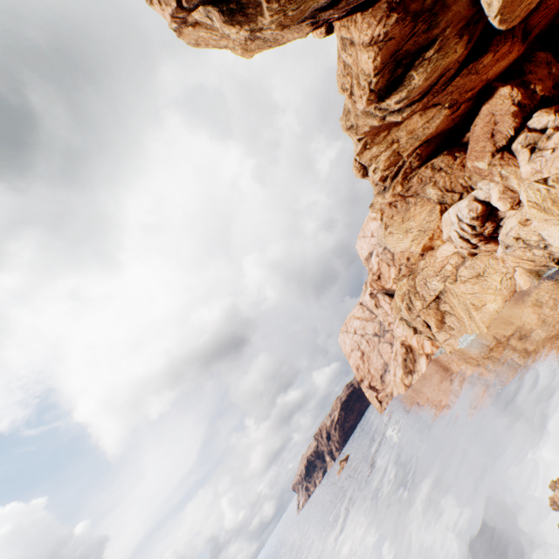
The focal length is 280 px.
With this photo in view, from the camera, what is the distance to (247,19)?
1489 cm

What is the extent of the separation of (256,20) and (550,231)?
119ft

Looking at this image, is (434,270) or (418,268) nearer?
(434,270)

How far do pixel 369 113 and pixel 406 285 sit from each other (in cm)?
4012

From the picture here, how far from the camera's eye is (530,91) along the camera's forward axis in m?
32.3

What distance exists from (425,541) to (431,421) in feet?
65.8

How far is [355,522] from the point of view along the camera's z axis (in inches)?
1896

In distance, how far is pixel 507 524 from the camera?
58.1 feet

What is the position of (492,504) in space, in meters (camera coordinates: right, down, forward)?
(15.19, 16.07, 19.97)

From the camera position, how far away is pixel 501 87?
33688mm

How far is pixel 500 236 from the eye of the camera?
3628cm

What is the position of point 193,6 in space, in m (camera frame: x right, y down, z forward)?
(-4.33, -13.75, 14.08)

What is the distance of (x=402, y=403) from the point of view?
70.8 metres

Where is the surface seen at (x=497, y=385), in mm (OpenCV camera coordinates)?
(23013, 11207, 29516)

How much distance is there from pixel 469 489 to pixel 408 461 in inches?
809

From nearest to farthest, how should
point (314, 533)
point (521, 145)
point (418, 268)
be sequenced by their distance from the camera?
point (521, 145)
point (418, 268)
point (314, 533)

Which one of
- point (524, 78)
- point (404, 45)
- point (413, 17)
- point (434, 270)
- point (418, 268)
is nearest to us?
point (413, 17)

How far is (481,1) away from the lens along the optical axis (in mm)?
22359

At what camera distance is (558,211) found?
83.0 ft

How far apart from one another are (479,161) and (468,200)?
8.72 meters

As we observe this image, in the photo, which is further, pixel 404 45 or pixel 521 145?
pixel 521 145

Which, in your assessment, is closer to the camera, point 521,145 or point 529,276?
point 521,145

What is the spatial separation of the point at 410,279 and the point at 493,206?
24.6 meters
